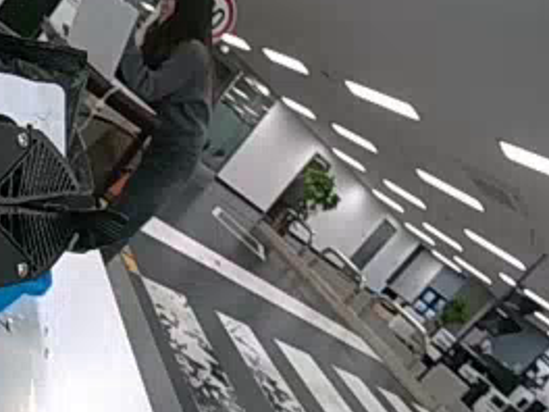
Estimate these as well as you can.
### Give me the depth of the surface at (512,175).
480.6 centimeters, roughly.

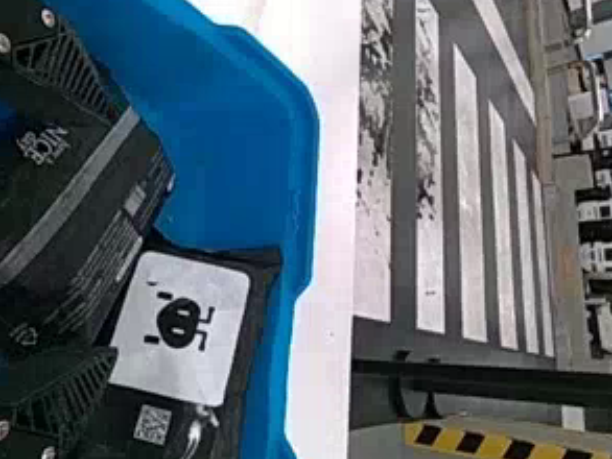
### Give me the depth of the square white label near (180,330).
19.3 centimeters, roughly.

